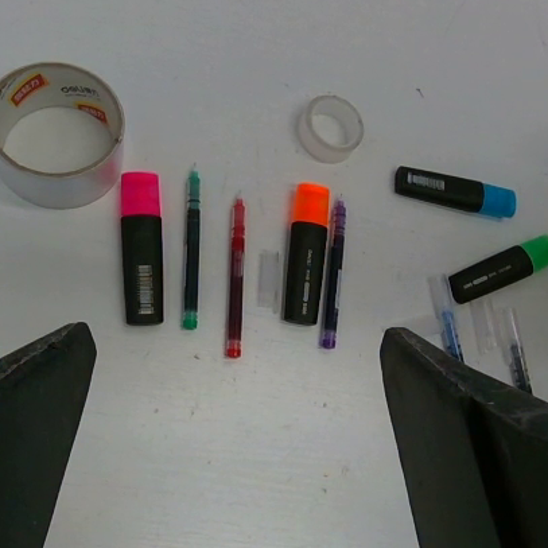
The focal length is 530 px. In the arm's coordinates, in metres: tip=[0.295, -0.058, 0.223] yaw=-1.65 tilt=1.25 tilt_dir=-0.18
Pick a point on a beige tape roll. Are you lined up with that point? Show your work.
Beige tape roll: at (31, 88)
Spot straight below the gripper: (154, 410)
Offset right in the image ≈ -0.098 m
Offset up in the image ≈ 0.203 m
Image right, in the arm's axes = (cos(yaw), sin(yaw)) = (cos(-1.65), sin(-1.65)) = (-0.079, -0.997)
Image up, in the arm's axes = (-sin(yaw), cos(yaw)) = (0.997, -0.079)
Move = offset right * image right + offset up * image up = -0.098 * (-0.079, -0.997) + 0.203 * (0.997, -0.079) = (0.210, 0.082) m
Goal = tip + move = (0.295, -0.058) + (0.210, 0.082) = (0.505, 0.024) m
Distance to move = sqrt(0.210^2 + 0.082^2) = 0.225 m
Lined up (within 0.02 m)? 0.225 >= 0.02, so no
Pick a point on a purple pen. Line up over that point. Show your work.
Purple pen: at (337, 249)
Spot straight below the gripper: (154, 410)
Offset right in the image ≈ 0.125 m
Offset up in the image ≈ 0.119 m
Image right, in the arm's axes = (cos(yaw), sin(yaw)) = (cos(-1.65), sin(-1.65)) = (-0.079, -0.997)
Image up, in the arm's axes = (-sin(yaw), cos(yaw)) = (0.997, -0.079)
Move = offset right * image right + offset up * image up = 0.125 * (-0.079, -0.997) + 0.119 * (0.997, -0.079) = (0.109, -0.134) m
Goal = tip + move = (0.295, -0.058) + (0.109, -0.134) = (0.404, -0.192) m
Distance to move = sqrt(0.109^2 + (-0.134)^2) = 0.173 m
Lined up to begin with (within 0.02 m)? 0.173 >= 0.02, so no
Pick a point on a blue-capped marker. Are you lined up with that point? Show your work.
Blue-capped marker: at (469, 195)
Spot straight below the gripper: (154, 410)
Offset right in the image ≈ 0.239 m
Offset up in the image ≈ 0.175 m
Image right, in the arm's axes = (cos(yaw), sin(yaw)) = (cos(-1.65), sin(-1.65)) = (-0.079, -0.997)
Image up, in the arm's axes = (-sin(yaw), cos(yaw)) = (0.997, -0.079)
Move = offset right * image right + offset up * image up = 0.239 * (-0.079, -0.997) + 0.175 * (0.997, -0.079) = (0.156, -0.252) m
Goal = tip + move = (0.295, -0.058) + (0.156, -0.252) = (0.451, -0.310) m
Distance to move = sqrt(0.156^2 + (-0.252)^2) = 0.296 m
Lined up (within 0.02 m)? 0.296 >= 0.02, so no
